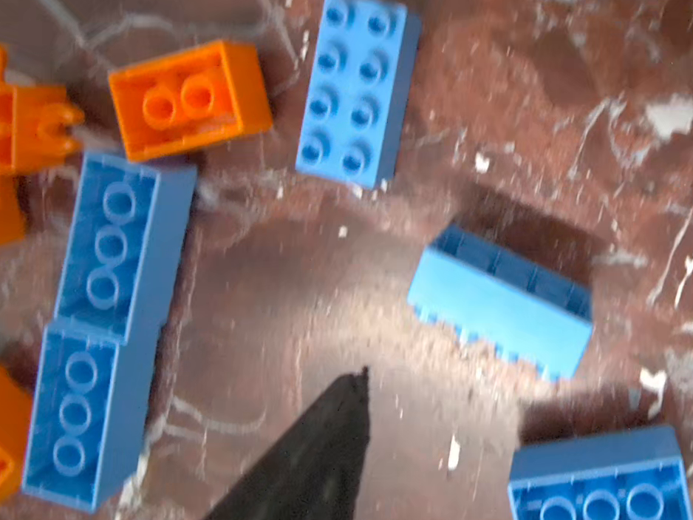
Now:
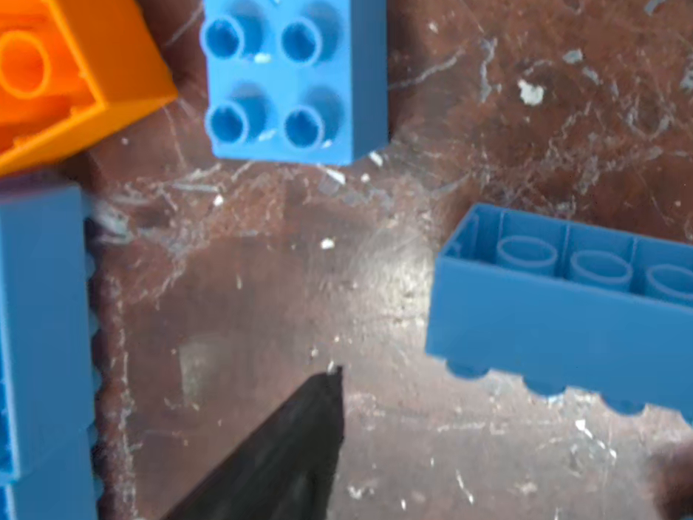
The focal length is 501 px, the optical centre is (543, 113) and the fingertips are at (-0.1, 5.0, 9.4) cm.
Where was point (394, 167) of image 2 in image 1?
[393, 192]
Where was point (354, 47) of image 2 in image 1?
[387, 123]
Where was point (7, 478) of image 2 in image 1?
[119, 342]
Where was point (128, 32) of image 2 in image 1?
[256, 87]
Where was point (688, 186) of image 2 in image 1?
[563, 234]
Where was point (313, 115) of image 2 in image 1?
[359, 156]
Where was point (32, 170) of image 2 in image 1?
[178, 154]
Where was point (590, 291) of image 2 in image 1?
[504, 284]
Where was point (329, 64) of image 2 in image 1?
[372, 129]
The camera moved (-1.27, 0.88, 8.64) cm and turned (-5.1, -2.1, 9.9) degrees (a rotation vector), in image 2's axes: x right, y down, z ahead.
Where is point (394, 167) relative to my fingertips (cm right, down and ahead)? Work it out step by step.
Same point in image 1: (393, 192)
Lens distortion: small
Corrected for the turn = (393, 192) rotated by (5.1, 2.1, -9.9) degrees = (426, 169)
Disparity in x = 426 - 394 = 32 px
Pixels from centre = 426 - 543 = -117 px
Depth = (focal length * move right - pixels from centre * move ahead) / disparity = (501 * (-1.27) - (-117) * 8.64) / 32 = (-636.27 - (-1010.88)) / 32 = 374.61 / 32 = 11.7 cm
Right of the camera = (x - centre x) * depth / focal length = (394 - 543) * 11.7 / 501 = -3.5 cm
Down from the camera = (y - centre y) * depth / focal length = (167 - 113) * 11.7 / 501 = 1.3 cm
Offset = (right, down, depth) - fingertips = (-3.5, 1.3, 11.7) - (-0.1, 5.0, 9.4) = (-3.4, -3.7, 2.3) cm
Would the fingertips close on that exact spot? no
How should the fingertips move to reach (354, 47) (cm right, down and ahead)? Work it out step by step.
Same point in image 1: (387, 123)
Lens distortion: small, but non-square pixels can throw off triangulation
Estimated depth ≈ 10.3 cm
Right of the camera = (x - centre x) * depth / focal length = (354 - 543) * 10.3 / 501 = -3.9 cm
Down from the camera = (y - centre y) * depth / focal length = (47 - 113) * 10.3 / 501 = -1.4 cm
Offset = (right, down, depth) - fingertips = (-3.9, -1.4, 10.3) - (-0.1, 5.0, 9.4) = (-3.8, -6.4, 0.9) cm
Would the fingertips close on that exact spot? no
